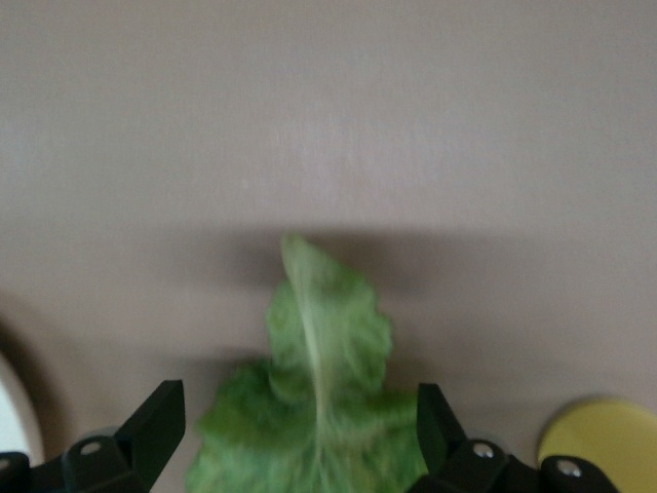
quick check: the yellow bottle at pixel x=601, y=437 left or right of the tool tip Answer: Right
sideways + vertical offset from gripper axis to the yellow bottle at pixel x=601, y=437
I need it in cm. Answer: 13.9cm right, then 3.2cm down
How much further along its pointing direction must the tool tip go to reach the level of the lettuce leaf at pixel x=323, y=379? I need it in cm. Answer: About 2.1cm
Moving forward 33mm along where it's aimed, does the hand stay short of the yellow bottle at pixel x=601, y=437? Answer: Nope
